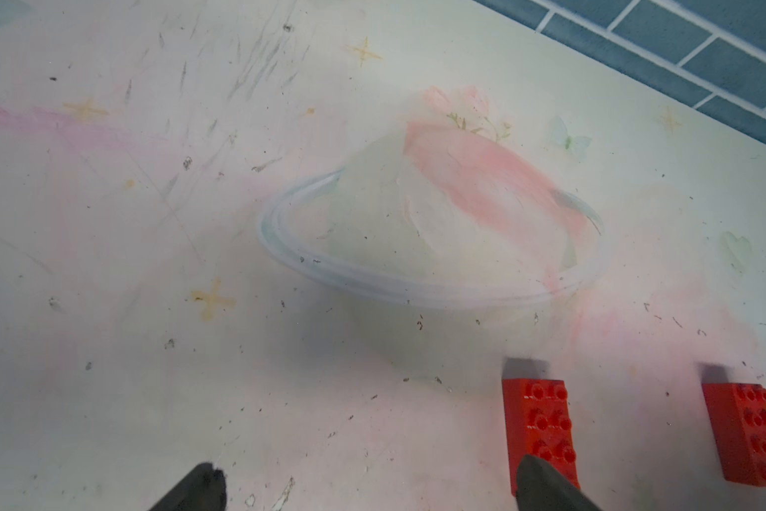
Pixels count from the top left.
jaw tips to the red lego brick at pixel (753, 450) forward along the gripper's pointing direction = 3.6in
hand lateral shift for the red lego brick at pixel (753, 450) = Right: 10.3in
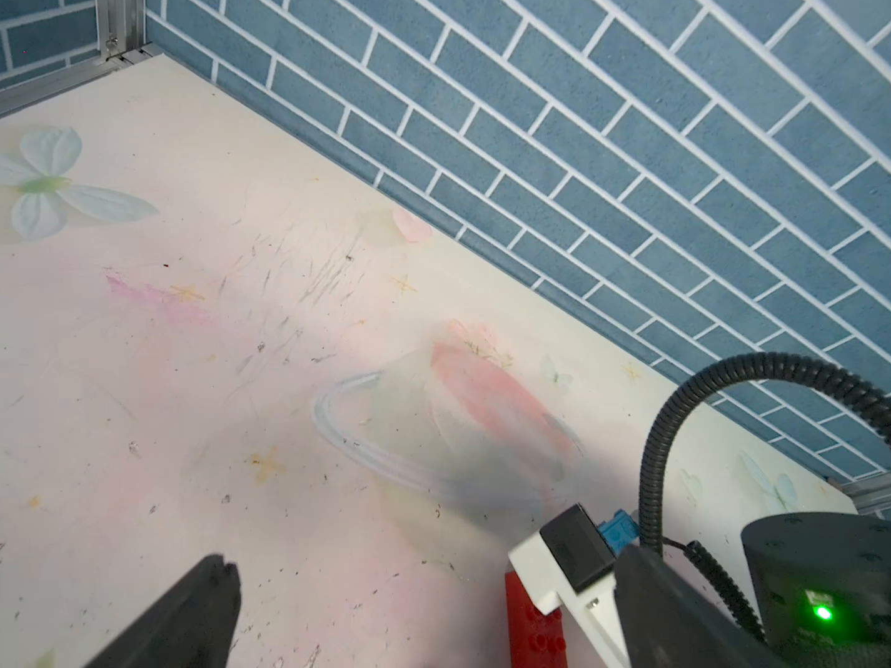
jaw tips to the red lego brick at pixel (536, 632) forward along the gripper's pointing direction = 3.7in
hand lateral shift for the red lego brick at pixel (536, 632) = Right: 2.8in
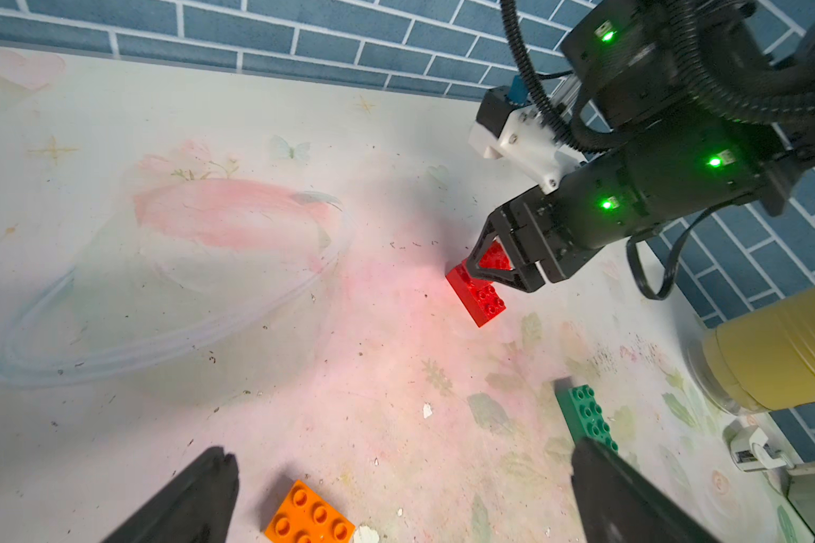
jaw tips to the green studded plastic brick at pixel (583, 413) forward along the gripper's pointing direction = 7.1in
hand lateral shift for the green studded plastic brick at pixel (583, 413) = Right: 6.9in
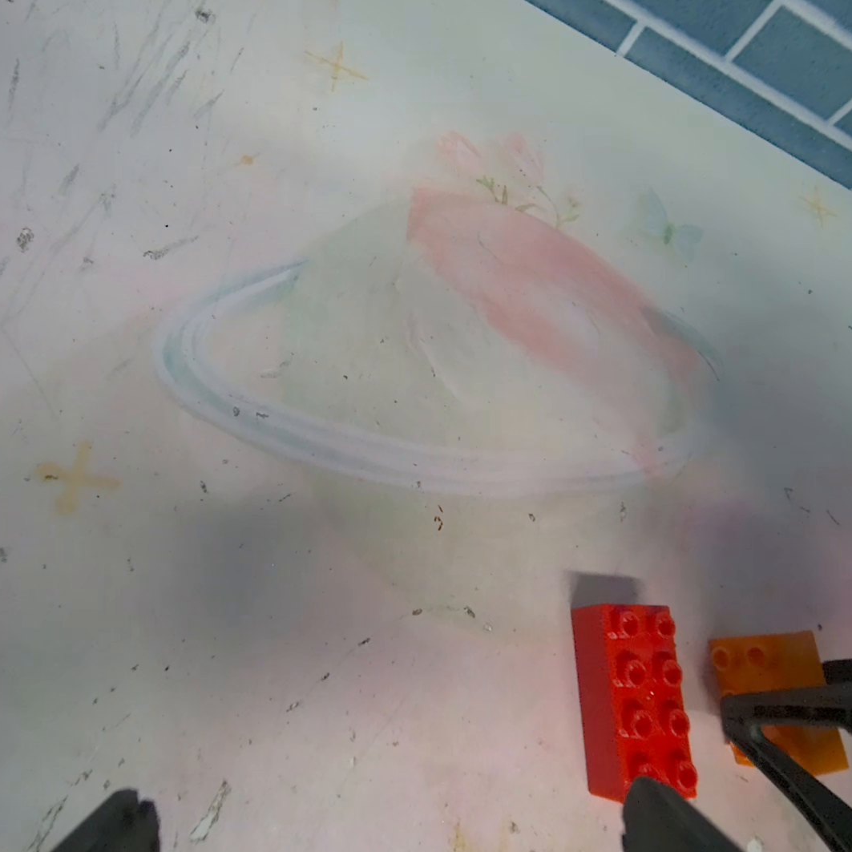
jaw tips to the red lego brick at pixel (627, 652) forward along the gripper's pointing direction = 3.5in
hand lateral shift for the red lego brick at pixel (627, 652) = Right: 3.4in
